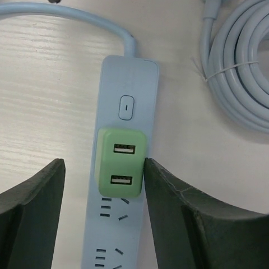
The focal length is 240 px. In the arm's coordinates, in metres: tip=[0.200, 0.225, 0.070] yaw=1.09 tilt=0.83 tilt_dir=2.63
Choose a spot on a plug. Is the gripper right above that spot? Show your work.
Plug: pixel (119, 162)
Where the gripper would land: (103, 162)
Error right in the picture ≈ 0.009 m
Error up in the picture ≈ 0.002 m
Picture right, in the arm's axes = (cos(yaw), sin(yaw)) = (cos(1.09), sin(1.09)) = (0.462, 0.887)
Picture up, in the arm's axes = (-sin(yaw), cos(yaw)) = (-0.887, 0.462)
Move = error right · picture right + error up · picture up = 0.009 · (0.462, 0.887) + 0.002 · (-0.887, 0.462) = (0.002, 0.009) m
Target = tip + move = (0.200, 0.225) + (0.002, 0.009) = (0.202, 0.234) m
Distance to move = √(0.002² + 0.009²) = 0.009 m
Lined up (within 0.02 m)? 0.009 < 0.02, so yes
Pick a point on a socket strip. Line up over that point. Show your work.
Socket strip: pixel (129, 84)
Where the gripper would land: (103, 162)
Error right in the picture ≈ 0.020 m
Error up in the picture ≈ 0.052 m
Picture right, in the arm's axes = (cos(yaw), sin(yaw)) = (cos(1.09), sin(1.09)) = (0.462, 0.887)
Picture up, in the arm's axes = (-sin(yaw), cos(yaw)) = (-0.887, 0.462)
Move = error right · picture right + error up · picture up = 0.020 · (0.462, 0.887) + 0.052 · (-0.887, 0.462) = (-0.037, 0.042) m
Target = tip + move = (0.200, 0.225) + (-0.037, 0.042) = (0.163, 0.267) m
Distance to move = √((-0.037)² + 0.042²) = 0.056 m
Already lined up (within 0.02 m)? 0.056 ≥ 0.02, so no
